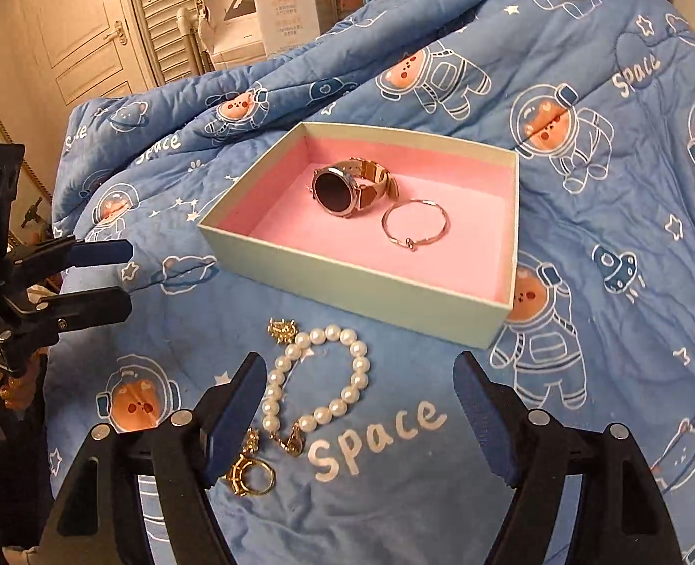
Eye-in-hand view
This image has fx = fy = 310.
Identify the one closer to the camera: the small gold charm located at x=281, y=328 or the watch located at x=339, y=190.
Looks like the small gold charm.
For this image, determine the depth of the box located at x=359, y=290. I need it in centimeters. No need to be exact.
17 centimeters, roughly.
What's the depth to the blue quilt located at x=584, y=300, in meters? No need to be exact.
Roughly 0.17 meters from the viewpoint.
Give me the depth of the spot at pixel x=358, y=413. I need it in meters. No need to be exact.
Around 0.15 meters.
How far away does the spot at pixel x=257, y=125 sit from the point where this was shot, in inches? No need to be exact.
Around 13 inches.
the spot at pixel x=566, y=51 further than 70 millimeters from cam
Yes
